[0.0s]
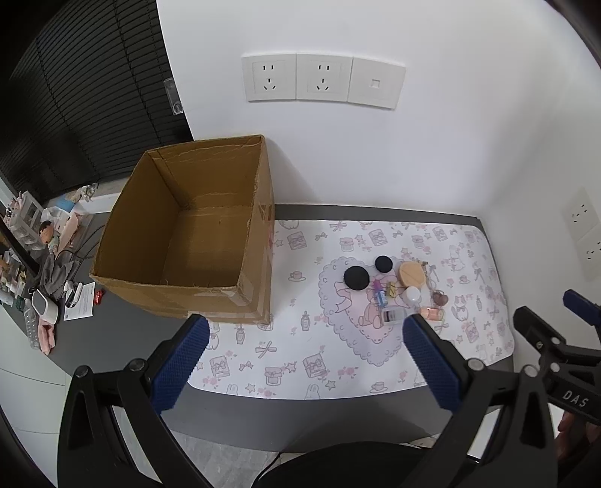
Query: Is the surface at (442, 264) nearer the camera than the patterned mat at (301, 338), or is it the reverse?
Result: patterned mat at (301, 338)
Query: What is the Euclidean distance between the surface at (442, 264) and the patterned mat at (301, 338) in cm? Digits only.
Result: 38.4
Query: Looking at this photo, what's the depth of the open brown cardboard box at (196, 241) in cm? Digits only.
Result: 50.9
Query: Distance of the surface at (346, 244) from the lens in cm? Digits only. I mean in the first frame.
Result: 52.6
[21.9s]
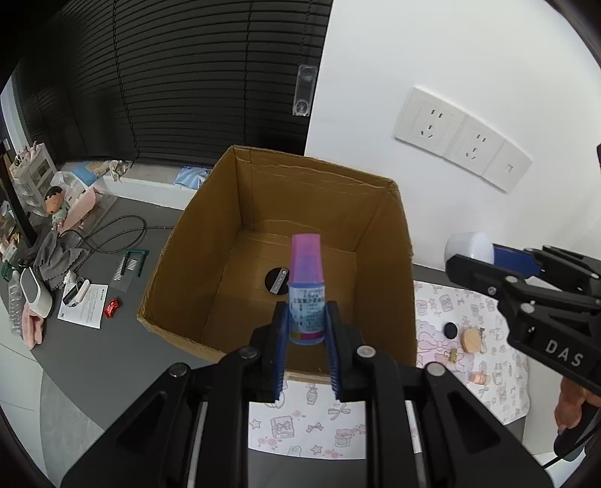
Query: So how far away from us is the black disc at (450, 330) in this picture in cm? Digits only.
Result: 43.0
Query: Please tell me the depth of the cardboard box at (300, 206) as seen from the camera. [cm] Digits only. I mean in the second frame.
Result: 43.5
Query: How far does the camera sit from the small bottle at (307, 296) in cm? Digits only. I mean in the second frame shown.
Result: 11.1
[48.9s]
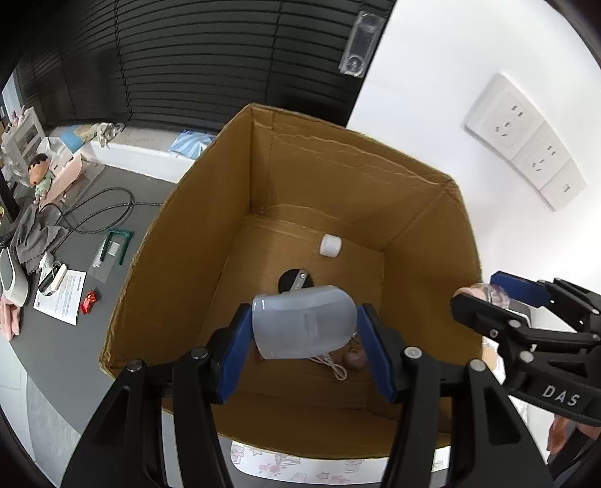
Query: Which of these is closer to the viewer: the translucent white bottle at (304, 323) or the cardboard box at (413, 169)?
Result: translucent white bottle
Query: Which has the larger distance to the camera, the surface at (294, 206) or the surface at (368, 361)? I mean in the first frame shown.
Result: surface at (294, 206)
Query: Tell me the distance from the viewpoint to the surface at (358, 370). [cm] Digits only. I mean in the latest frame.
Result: 31.0
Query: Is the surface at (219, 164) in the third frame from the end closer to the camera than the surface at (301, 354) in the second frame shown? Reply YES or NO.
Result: NO
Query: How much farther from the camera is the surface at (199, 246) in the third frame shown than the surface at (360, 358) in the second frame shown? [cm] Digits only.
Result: 15.4
